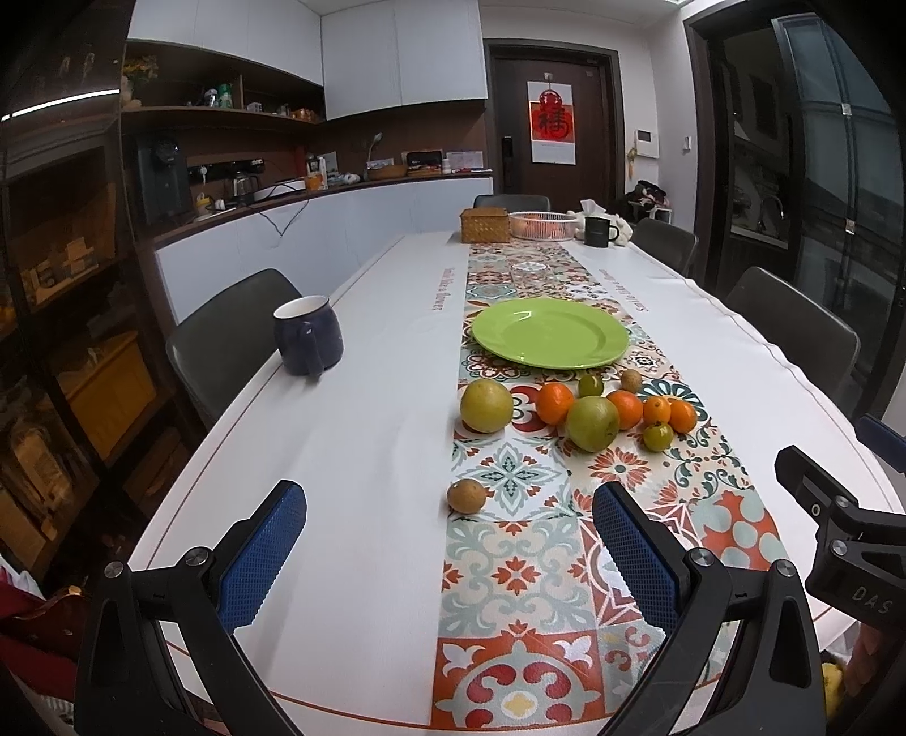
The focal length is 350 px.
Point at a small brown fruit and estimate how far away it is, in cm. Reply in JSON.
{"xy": [629, 379], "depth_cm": 34.8}
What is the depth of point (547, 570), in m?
0.204
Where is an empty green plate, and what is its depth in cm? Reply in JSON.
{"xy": [551, 332], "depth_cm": 48.2}
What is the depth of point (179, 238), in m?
0.702
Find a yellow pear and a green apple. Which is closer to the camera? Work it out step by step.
Yellow pear: at (486, 406), depth ≈ 30.0 cm
Green apple: at (593, 423), depth ≈ 26.8 cm
Comparison: 26.8 < 30.0
Closer: green apple
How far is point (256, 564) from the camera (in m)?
0.073
